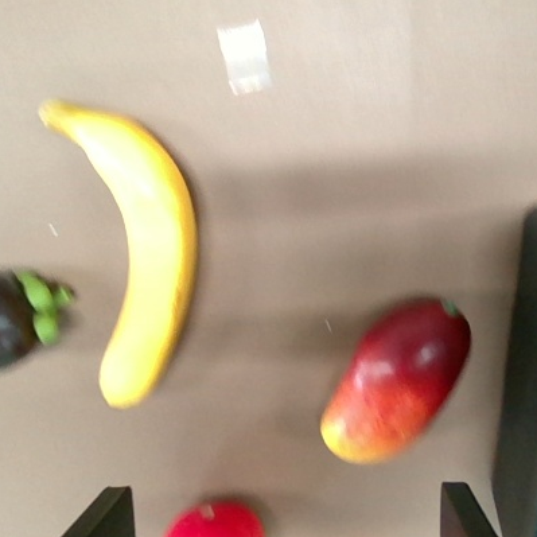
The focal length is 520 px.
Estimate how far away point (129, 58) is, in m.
0.289
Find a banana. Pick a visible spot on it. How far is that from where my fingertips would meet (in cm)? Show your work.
Where the fingertips would meet: pixel (290, 496), depth ~ 16.4 cm
Banana: pixel (140, 172), depth ~ 28.5 cm
Ahead = object depth - fingertip depth = 28.5 - 16.4 = 12.1 cm
Right of the fingertips ~ -9.0 cm
Down from the fingertips ~ -13.2 cm
Straight-line distance = sqrt(ahead**2 + right**2 + down**2) = sqrt(12.1**2 + (-9.0)**2 + (-13.2)**2) = 20.0 cm
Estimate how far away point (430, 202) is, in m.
0.312
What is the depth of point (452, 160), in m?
0.303
